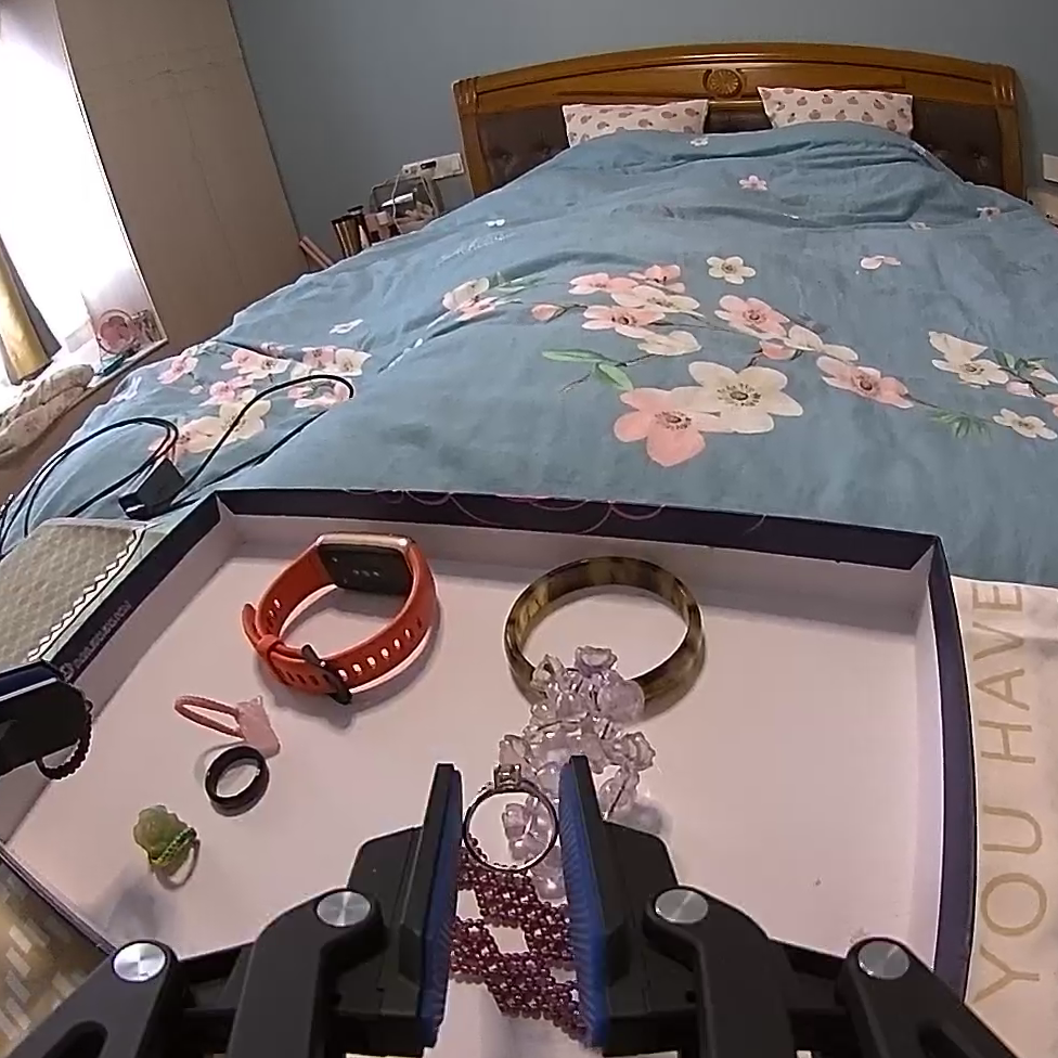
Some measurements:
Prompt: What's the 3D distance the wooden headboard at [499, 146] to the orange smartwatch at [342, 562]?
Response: 221.2 cm

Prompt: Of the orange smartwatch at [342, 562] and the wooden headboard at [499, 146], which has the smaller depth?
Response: the orange smartwatch

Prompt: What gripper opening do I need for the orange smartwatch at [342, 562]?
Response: 6.6 cm

